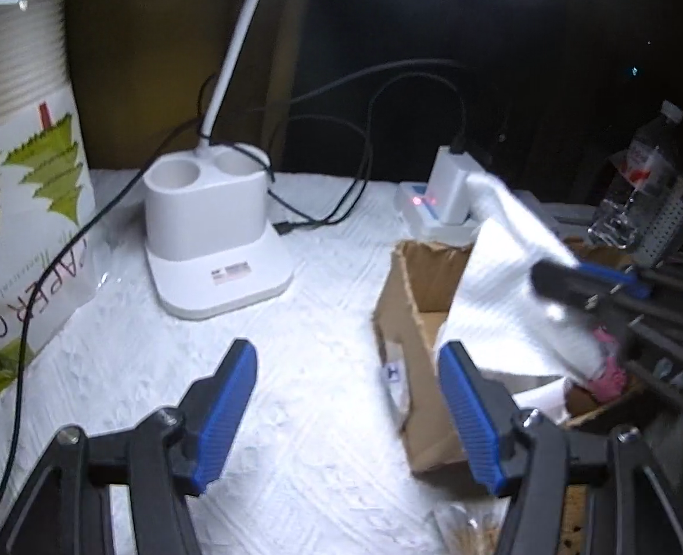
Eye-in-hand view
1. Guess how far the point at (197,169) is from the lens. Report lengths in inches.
around 8.7 in
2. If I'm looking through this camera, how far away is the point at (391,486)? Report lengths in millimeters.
around 171 mm
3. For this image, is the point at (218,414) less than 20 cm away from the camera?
yes
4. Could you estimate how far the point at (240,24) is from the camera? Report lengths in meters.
around 0.160 m
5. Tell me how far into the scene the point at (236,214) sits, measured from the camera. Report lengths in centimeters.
around 23.9 cm
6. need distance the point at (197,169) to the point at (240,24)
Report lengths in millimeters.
around 101 mm
